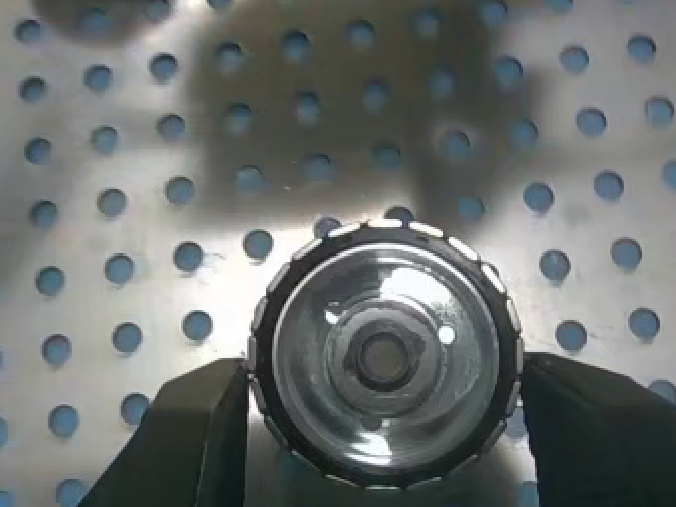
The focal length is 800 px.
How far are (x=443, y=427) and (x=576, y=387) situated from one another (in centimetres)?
2.1

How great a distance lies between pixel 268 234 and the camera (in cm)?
17.2

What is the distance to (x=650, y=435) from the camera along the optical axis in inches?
3.05

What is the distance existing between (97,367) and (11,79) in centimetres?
7.4

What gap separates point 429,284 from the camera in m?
0.107

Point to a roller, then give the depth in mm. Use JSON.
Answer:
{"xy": [389, 347], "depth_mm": 107}

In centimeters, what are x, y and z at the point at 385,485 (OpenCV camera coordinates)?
(0.7, 3.2, 10.7)

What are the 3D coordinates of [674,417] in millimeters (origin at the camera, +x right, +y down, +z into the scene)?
(35, 17, 81)

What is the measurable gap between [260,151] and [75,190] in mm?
43

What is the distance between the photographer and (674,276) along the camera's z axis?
165 mm

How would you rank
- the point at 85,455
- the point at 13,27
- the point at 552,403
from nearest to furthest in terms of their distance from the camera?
the point at 552,403 → the point at 85,455 → the point at 13,27

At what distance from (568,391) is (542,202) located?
0.274 ft

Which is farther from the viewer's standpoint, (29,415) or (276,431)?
(29,415)

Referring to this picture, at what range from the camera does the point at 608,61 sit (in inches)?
7.08

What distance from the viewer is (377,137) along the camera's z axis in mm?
177

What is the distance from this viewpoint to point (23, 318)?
0.169 m

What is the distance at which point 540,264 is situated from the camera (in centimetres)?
16.8

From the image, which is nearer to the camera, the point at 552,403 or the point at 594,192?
the point at 552,403
